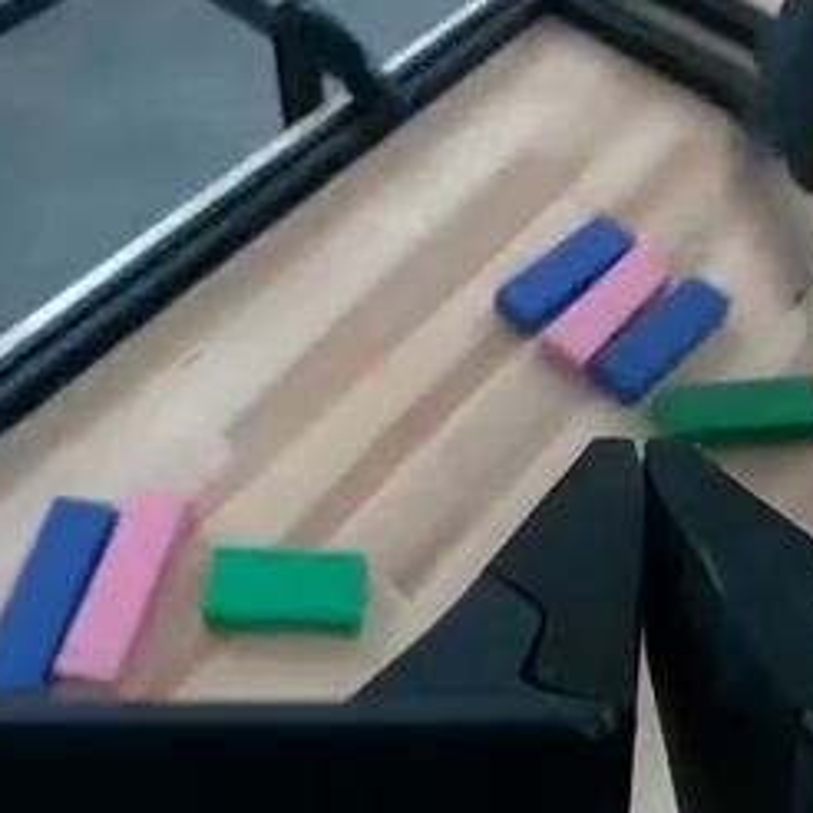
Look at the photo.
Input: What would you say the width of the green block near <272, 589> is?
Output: 3.0 centimeters wide.
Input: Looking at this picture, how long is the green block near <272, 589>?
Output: close to 6.0 centimeters
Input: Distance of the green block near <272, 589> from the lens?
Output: I'd say 41.2 centimeters.
